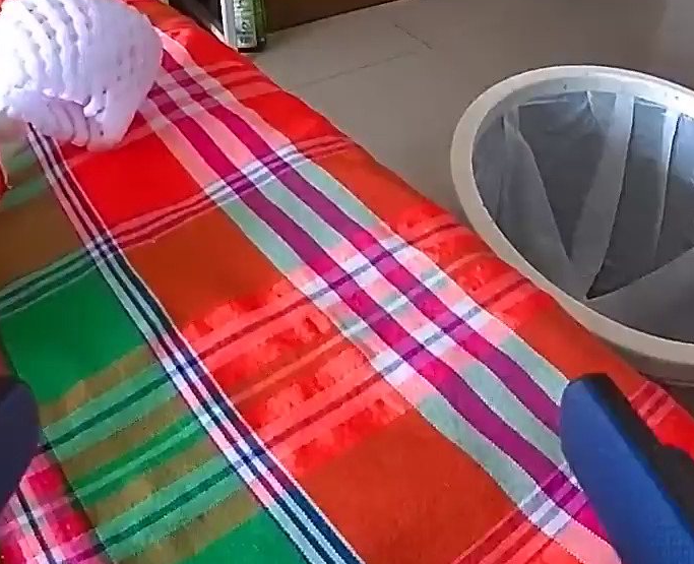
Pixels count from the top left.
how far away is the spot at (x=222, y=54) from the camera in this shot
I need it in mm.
310 mm

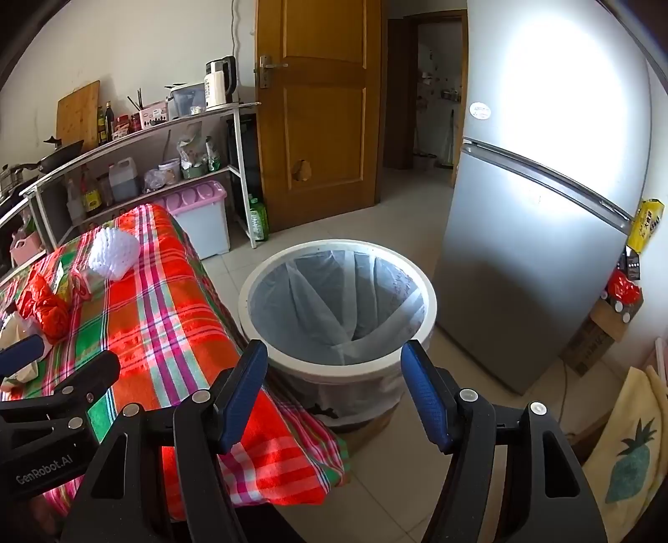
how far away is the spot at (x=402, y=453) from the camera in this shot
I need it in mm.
533 mm

